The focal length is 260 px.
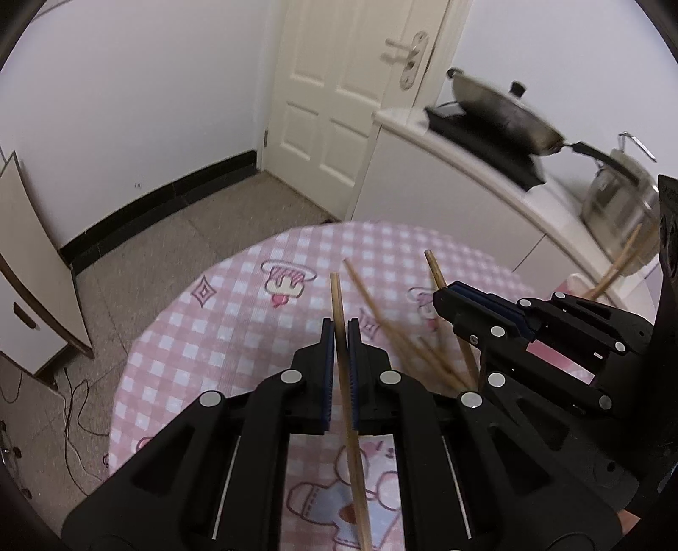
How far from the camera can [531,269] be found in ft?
1.332

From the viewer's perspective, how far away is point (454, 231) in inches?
19.03

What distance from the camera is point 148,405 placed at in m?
0.136

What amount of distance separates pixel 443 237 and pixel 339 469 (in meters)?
0.306

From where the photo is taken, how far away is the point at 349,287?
255 millimetres

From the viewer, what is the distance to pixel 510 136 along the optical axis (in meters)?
0.421

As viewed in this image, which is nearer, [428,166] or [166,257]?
[428,166]

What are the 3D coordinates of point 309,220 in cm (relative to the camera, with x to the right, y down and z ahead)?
(-16.4, -21.5, 136.0)

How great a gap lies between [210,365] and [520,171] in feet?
1.761

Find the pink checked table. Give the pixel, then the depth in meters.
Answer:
(212, 339), 0.189 meters

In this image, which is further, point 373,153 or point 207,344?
point 373,153

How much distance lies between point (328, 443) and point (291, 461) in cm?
3.1

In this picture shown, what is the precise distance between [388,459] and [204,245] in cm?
119.2

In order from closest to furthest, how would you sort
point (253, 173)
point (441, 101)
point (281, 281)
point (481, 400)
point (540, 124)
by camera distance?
1. point (481, 400)
2. point (281, 281)
3. point (540, 124)
4. point (441, 101)
5. point (253, 173)

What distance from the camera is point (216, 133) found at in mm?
1220

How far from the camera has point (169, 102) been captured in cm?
87.2

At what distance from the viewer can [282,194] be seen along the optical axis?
4.799ft

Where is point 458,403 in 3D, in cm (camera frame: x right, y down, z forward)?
(3.4, 4.2, 6.3)
